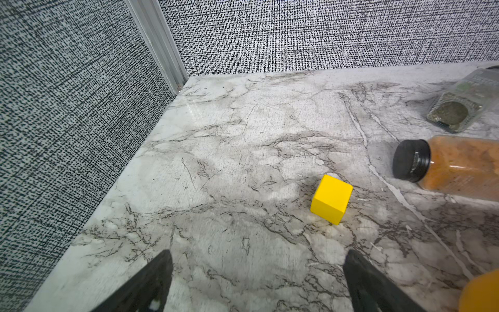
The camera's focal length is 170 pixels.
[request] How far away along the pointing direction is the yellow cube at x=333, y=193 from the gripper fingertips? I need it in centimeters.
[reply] roughly 7.2 cm
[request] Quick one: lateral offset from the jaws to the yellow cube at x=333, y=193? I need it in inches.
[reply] right: 2.9 in
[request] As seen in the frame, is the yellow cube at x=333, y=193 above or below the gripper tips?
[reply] above
